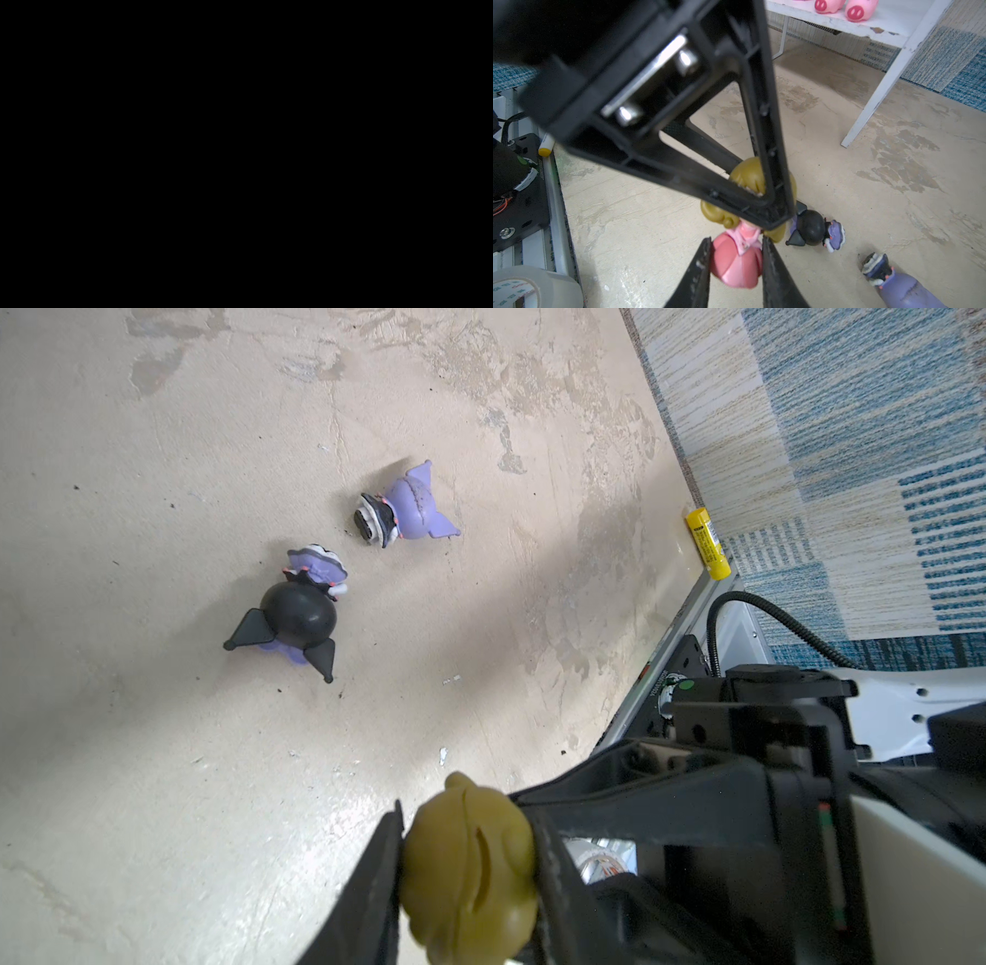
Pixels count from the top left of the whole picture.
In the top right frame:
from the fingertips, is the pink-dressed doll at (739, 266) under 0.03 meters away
Yes.

